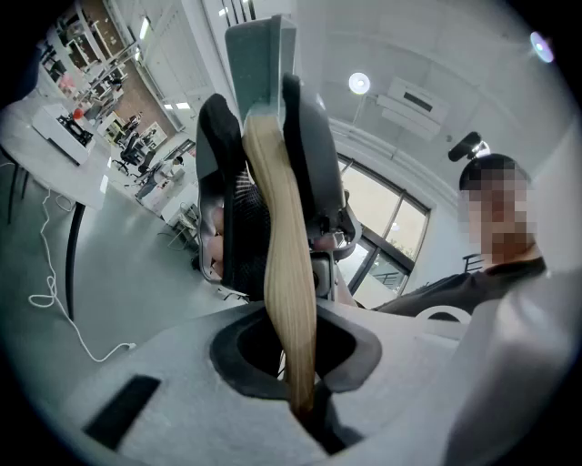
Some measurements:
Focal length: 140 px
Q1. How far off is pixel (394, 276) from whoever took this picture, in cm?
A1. 247.5 centimeters

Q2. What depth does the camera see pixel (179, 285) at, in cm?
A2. 169.9 centimeters

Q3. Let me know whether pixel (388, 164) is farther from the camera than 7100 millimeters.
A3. No

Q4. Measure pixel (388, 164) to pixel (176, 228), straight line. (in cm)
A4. 524.2 centimeters

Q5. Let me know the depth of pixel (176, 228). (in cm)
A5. 240.6 centimeters

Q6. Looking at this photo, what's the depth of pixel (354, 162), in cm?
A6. 350.5 centimeters

